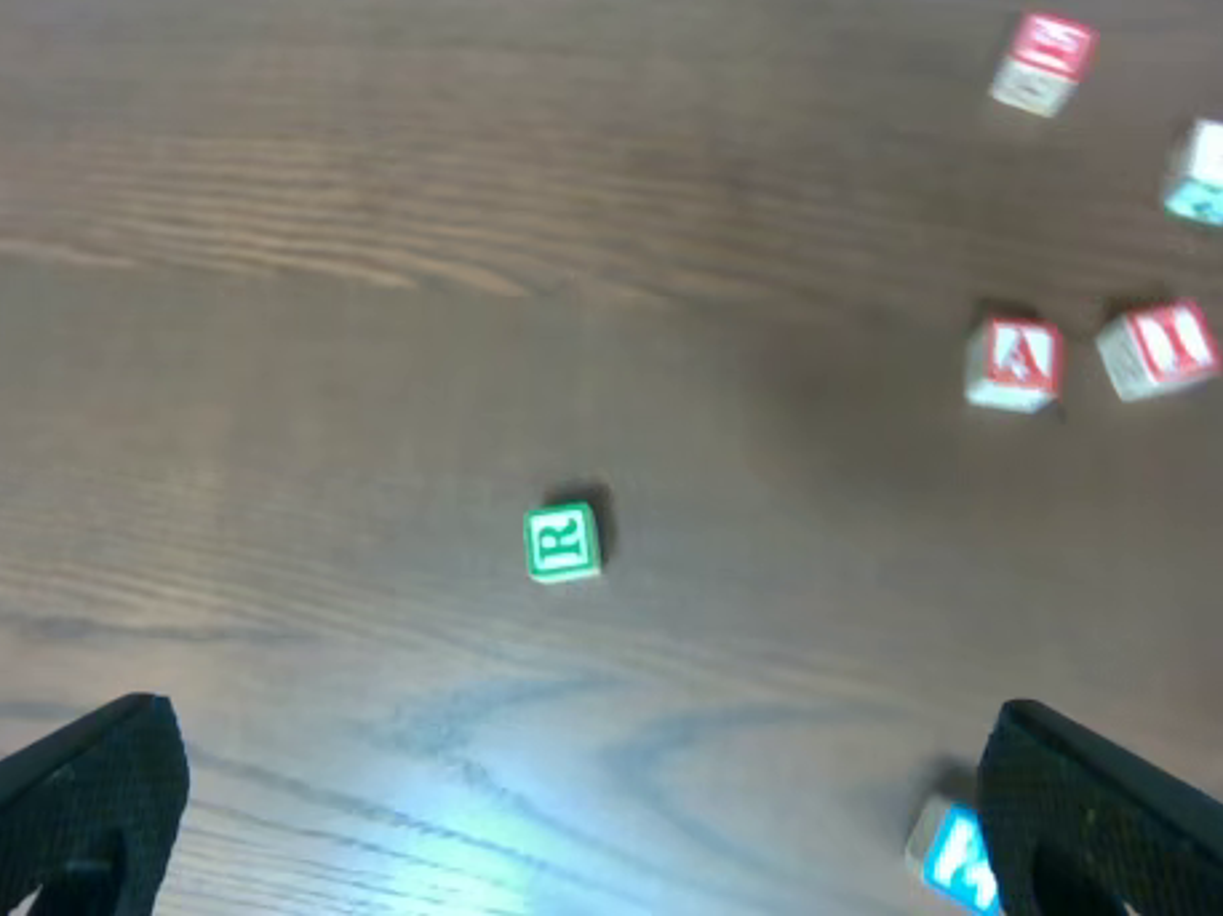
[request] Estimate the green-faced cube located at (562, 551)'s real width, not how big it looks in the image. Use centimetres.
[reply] Around 3.2 cm across.
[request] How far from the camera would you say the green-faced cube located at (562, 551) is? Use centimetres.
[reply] Approximately 38.0 cm.
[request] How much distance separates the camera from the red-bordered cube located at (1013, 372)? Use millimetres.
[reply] The red-bordered cube located at (1013, 372) sits about 373 mm away.
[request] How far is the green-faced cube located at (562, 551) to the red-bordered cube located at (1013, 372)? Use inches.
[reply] Looks like 8.3 in.
